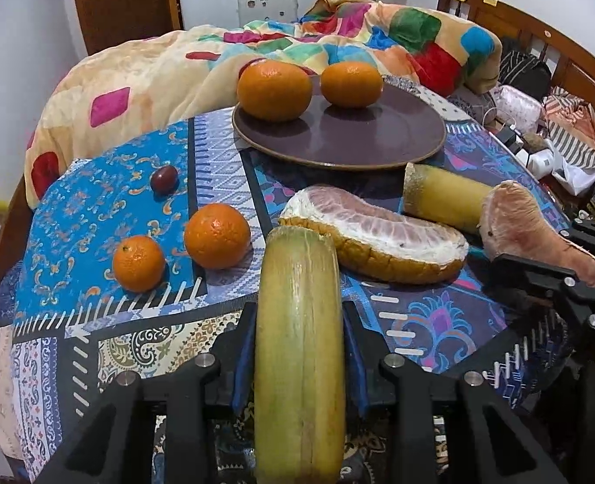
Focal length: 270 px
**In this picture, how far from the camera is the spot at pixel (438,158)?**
Approximately 0.204 metres.

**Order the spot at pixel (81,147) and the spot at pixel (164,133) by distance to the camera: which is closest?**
The spot at pixel (164,133).

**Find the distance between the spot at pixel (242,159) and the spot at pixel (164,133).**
Approximately 0.115 metres.

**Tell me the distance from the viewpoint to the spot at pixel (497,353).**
Approximately 0.107 metres.

